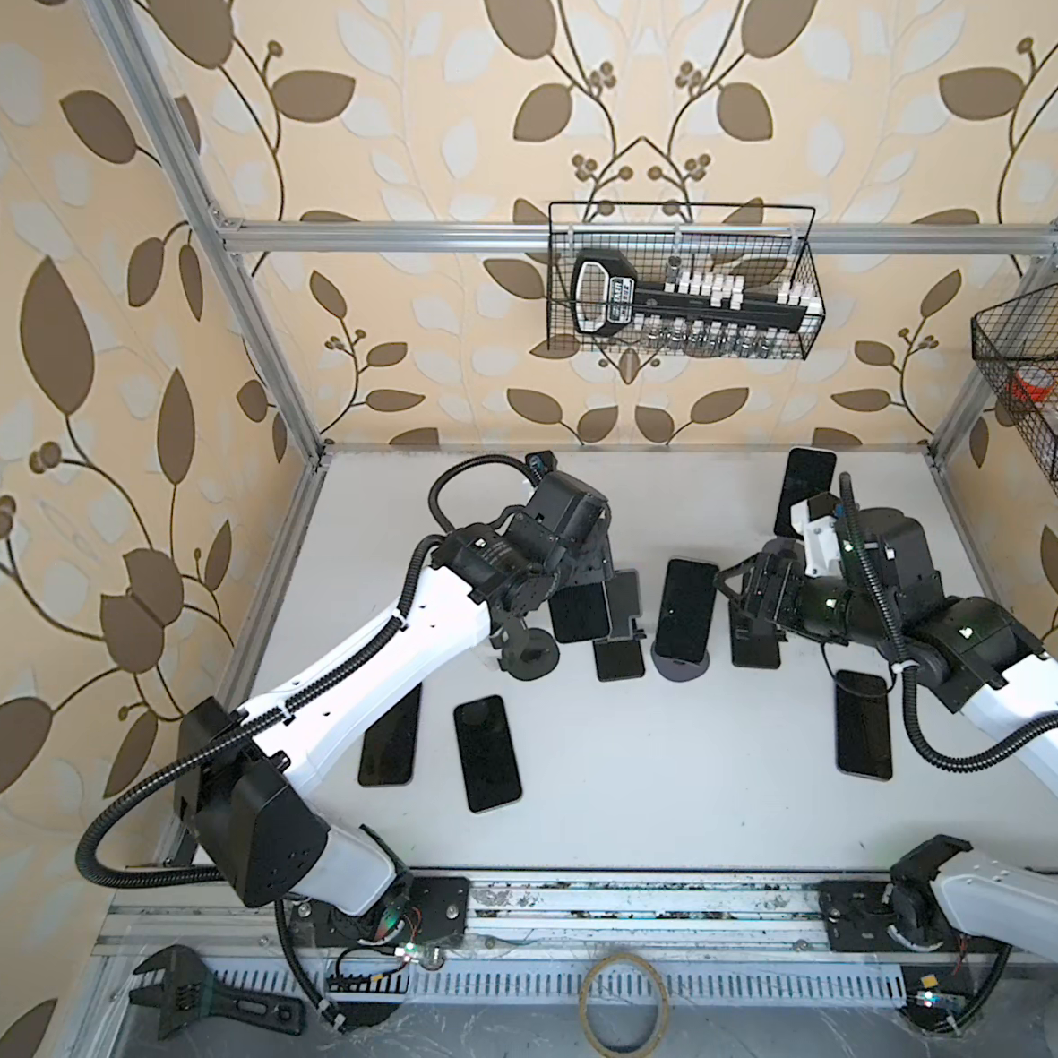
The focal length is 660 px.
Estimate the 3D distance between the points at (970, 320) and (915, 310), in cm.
18.6
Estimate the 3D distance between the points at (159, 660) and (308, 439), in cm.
50.4
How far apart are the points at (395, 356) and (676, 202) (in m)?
0.526
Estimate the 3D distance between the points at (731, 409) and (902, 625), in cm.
71.2
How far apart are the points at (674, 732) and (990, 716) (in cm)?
47.8
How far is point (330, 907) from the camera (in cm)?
75.0
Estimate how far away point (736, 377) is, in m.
1.147
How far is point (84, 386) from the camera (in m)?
0.729
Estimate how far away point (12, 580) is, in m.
0.630
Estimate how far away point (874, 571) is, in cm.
53.4
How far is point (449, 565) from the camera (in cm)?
52.8
